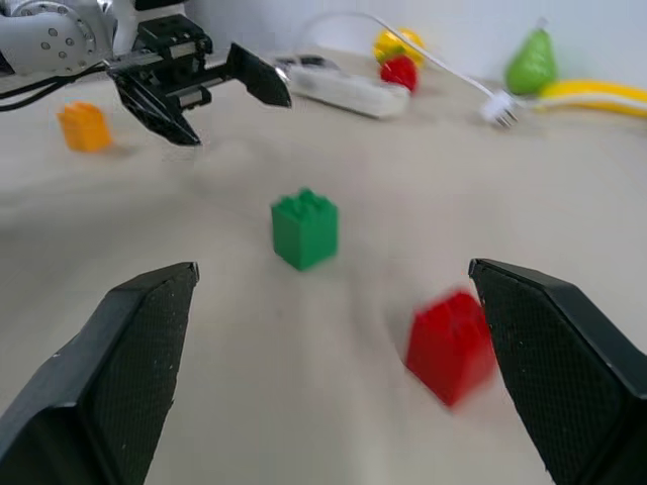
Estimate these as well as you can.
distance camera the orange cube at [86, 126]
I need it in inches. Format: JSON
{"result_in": 16.0}
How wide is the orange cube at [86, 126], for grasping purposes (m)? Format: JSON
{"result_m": 0.045}
